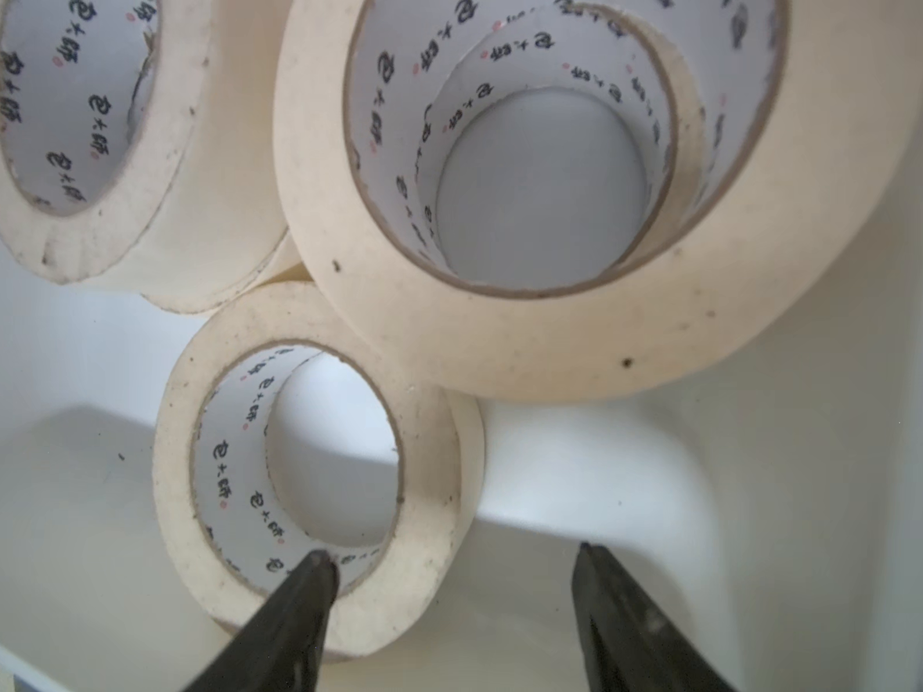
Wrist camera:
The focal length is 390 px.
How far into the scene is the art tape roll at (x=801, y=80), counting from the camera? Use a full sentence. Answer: The art tape roll at (x=801, y=80) has a depth from the camera of 5.9 cm.
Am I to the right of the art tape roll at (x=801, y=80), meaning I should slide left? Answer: no
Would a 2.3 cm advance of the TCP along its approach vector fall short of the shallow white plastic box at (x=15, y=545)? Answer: yes
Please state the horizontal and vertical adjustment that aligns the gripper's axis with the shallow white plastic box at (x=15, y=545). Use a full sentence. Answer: In the gripper's frame, pointing the fingers straight at the shallow white plastic box at (x=15, y=545) calls for a shift of 19.4 cm to the left and 6.1 cm down.
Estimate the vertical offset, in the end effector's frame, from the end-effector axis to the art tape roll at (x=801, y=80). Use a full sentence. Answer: The gripper's vertical error to the art tape roll at (x=801, y=80), expressed in its own frame, is 9.5 cm up.
